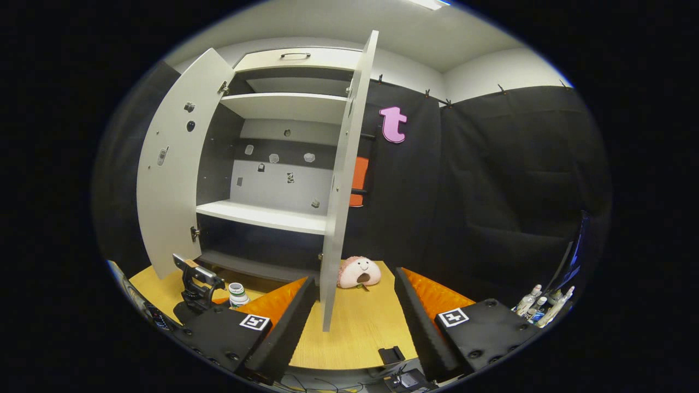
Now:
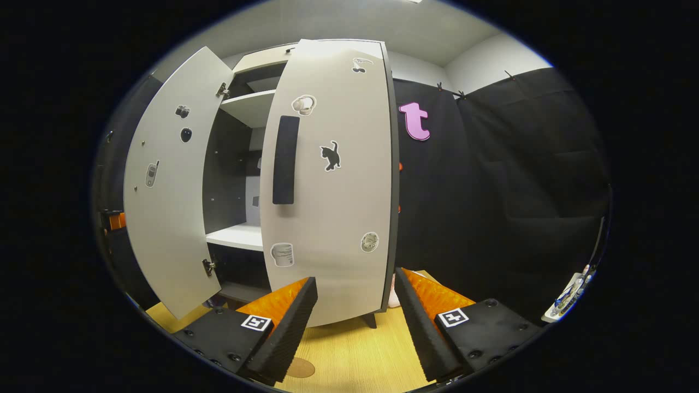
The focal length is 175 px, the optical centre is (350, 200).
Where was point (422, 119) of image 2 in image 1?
[401, 123]
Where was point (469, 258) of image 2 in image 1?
[427, 256]
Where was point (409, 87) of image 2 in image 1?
[395, 91]
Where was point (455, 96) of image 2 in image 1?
[441, 104]
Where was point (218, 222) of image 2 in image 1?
[207, 196]
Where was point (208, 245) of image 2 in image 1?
[197, 215]
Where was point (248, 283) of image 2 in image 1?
[225, 251]
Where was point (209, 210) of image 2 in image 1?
[201, 186]
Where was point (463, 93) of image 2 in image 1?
[450, 102]
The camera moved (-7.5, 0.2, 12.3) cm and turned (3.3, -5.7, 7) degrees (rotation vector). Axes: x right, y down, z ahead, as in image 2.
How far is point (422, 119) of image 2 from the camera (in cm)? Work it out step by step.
Same point in image 1: (401, 123)
Lens distortion: too large to triangulate
Depth by eye ≈ 91.4 cm
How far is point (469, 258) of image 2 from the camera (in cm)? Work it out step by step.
Same point in image 1: (427, 256)
Lens distortion: too large to triangulate
Depth by eye ≈ 90.4 cm
